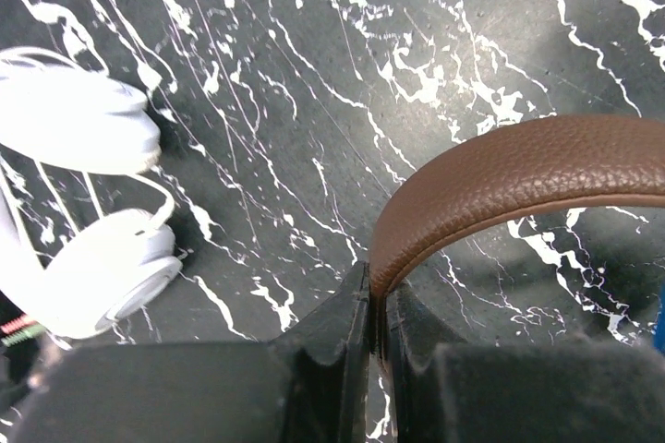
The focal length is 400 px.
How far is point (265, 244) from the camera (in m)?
0.30
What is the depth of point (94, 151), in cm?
23.2
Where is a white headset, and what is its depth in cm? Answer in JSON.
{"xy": [77, 125], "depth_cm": 22.5}
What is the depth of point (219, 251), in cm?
30.6
